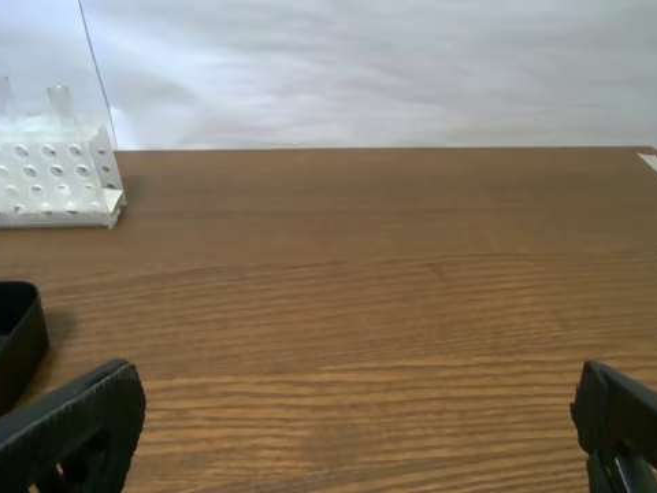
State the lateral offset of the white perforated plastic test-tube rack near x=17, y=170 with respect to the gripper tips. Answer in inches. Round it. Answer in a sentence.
Lining my fingers up with the white perforated plastic test-tube rack near x=17, y=170 takes a sideways move of 13 inches to the left.
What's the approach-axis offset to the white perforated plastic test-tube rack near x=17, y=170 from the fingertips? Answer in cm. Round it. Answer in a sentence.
Measured along the approach axis, the fingertips are short of the white perforated plastic test-tube rack near x=17, y=170 by 28 centimeters.
